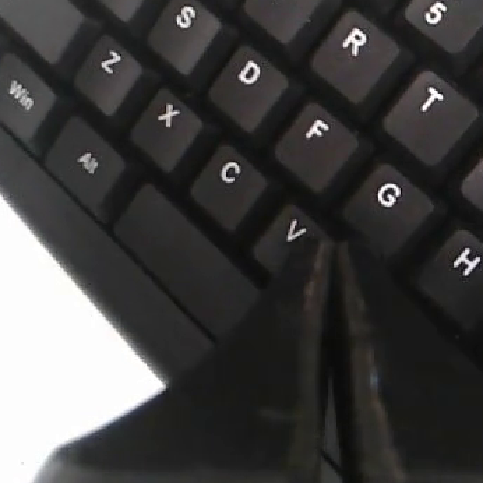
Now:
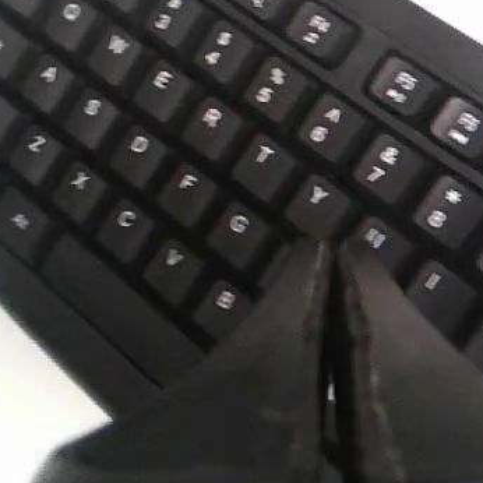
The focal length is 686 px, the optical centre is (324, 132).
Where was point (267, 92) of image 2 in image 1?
[438, 10]
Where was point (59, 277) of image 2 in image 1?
[137, 237]
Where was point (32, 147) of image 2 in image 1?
[105, 66]
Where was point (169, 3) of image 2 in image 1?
out of view
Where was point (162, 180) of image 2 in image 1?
[281, 125]
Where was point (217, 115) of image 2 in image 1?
[361, 38]
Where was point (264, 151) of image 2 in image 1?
[429, 94]
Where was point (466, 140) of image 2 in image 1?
out of view
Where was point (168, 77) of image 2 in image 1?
out of view
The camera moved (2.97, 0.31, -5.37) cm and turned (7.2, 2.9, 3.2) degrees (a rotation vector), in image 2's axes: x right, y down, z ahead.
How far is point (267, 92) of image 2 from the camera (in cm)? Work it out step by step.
Same point in image 1: (438, 10)
Lens distortion: small
With the camera's turn undone = (438, 10) rotated by (-7.2, -2.9, -3.2) degrees = (397, 93)
Shift in x = 397 − 267 = 130 px
Pixels from centre = 397 − 324 = 73 px
Depth = (focal length × move right − pixels from centre × move ahead) ÷ shift = (686 × 2.97 − 73 × (-5.37)) ÷ 130 = (2037.42 − (-392.01)) ÷ 130 = 2429.43 ÷ 130 = 18.7 cm
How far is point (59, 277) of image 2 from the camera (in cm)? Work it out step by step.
Same point in image 1: (137, 237)
Lens distortion: small
With the camera's turn undone = (137, 237) rotated by (-7.2, -2.9, -3.2) degrees = (102, 342)
Shift in y = 342 − 277 = 65 px
Pixels from centre = 342 − 132 = 210 px
Depth = (focal length × move down − pixels from centre × move ahead) ÷ shift = (686 × 0.31 − 210 × (-5.37)) ÷ 65 = (212.66 − (-1127.7)) ÷ 65 = 1340.36 ÷ 65 = 20.6 cm
